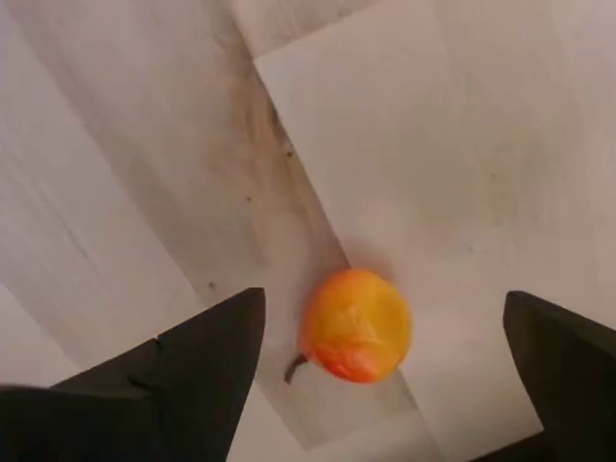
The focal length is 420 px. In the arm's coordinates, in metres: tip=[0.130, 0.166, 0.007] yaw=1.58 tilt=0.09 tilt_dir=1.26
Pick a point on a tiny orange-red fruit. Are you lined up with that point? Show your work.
Tiny orange-red fruit: at (354, 335)
Going straight down, the gripper lands at: (386, 282)
Error right in the image ≈ -0.010 m
Error up in the image ≈ -0.011 m
Image right, in the arm's axes = (cos(yaw), sin(yaw)) = (cos(1.58), sin(1.58)) = (-0.009, 1.000)
Image up, in the arm's axes = (-sin(yaw), cos(yaw)) = (-1.000, -0.009)
Move = error right × image right + error up × image up = -0.010 × (-0.009, 1.000) + (-0.011) × (-1.000, -0.009) = (0.011, -0.010) m
Goal = tip + move = (0.130, 0.166) + (0.011, -0.010) = (0.141, 0.156) m
Distance to move = √(0.011² + (-0.010)²) = 0.015 m
Lined up (within 0.02 m)? 0.015 < 0.02, so yes
